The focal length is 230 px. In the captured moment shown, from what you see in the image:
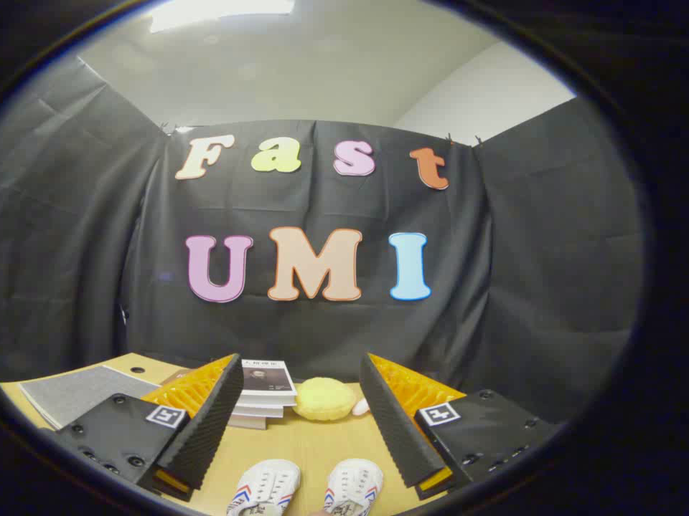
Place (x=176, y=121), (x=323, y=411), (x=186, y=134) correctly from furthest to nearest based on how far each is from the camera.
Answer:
(x=176, y=121) → (x=186, y=134) → (x=323, y=411)

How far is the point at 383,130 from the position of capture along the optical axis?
1102mm

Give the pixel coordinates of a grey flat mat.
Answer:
[72, 392]

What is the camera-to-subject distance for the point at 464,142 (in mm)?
1231

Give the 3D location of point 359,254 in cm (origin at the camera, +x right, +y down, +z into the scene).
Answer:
(6.2, -1.9, 96.7)

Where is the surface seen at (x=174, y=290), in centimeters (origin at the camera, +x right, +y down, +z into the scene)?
(-73.8, 16.0, 82.6)

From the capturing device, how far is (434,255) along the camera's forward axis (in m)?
1.00

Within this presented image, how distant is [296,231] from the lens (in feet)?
3.11

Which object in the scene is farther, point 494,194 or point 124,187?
point 494,194

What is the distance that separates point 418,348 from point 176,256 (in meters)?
1.17

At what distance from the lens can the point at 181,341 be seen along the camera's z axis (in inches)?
30.76

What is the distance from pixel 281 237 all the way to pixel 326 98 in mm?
1781

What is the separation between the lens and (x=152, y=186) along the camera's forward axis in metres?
0.85

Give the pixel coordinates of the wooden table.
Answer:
(301,444)

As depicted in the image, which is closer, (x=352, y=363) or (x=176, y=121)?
(x=352, y=363)

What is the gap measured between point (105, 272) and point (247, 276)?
2.237 ft

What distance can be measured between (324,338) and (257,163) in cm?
96.7

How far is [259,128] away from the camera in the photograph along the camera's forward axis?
1.03 metres

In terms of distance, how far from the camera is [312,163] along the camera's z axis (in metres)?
1.01
